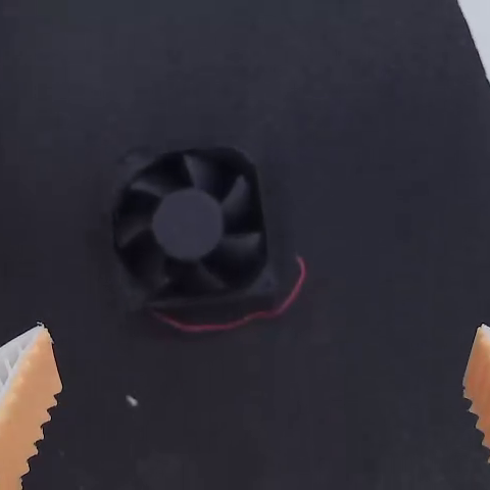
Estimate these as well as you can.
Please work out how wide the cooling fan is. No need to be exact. 91 mm
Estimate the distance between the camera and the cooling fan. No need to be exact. 329 mm
